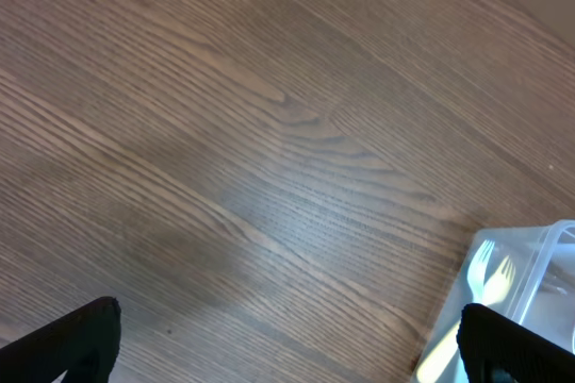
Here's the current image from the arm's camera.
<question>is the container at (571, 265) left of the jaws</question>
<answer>No.</answer>
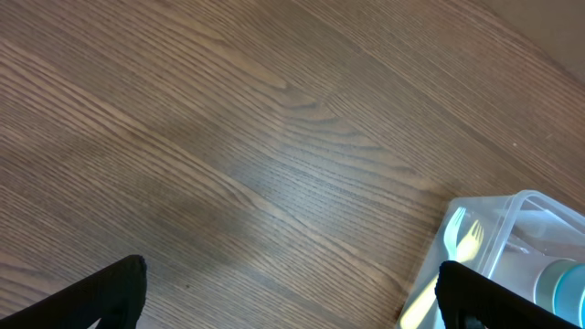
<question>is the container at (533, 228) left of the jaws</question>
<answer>No.</answer>
